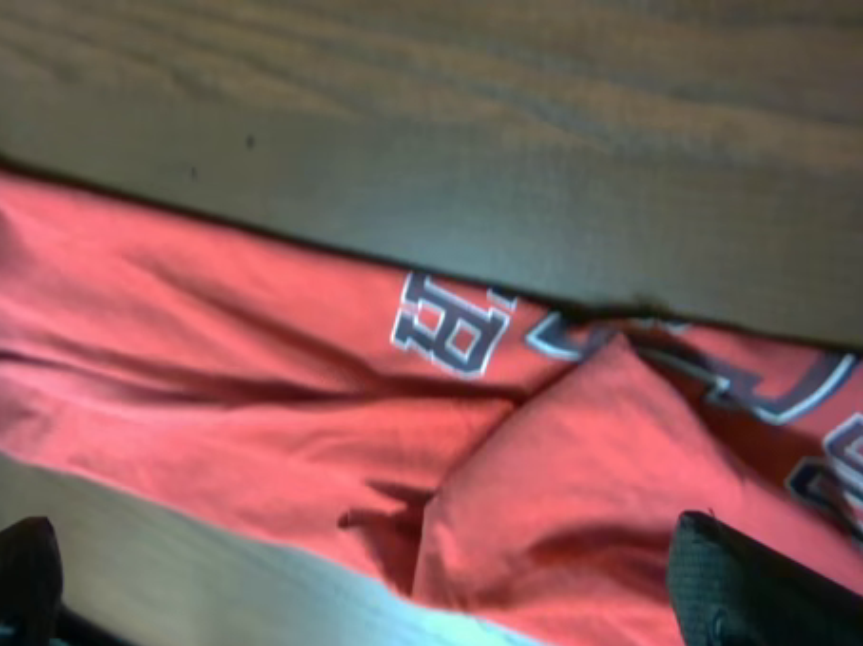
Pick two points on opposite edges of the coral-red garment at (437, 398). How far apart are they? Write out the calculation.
Actual span ≈ 13.5 cm
Endpoints: (395, 588), (463, 284)
Apparent span = √((463 - 395)² + (588 - 284)²) = 312 px
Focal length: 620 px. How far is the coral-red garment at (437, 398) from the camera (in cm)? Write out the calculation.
Depth = focal length · actual span / apparent span = 620 · 13.5 / 312 = 26.8 cm
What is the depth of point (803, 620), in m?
0.07
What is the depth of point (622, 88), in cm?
23.0
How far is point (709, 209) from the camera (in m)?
0.23
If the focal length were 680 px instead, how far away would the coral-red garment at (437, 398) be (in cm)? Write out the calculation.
Depth = focal length · actual span / apparent span = 680 · 13.5 / 312 = 29.4 cm
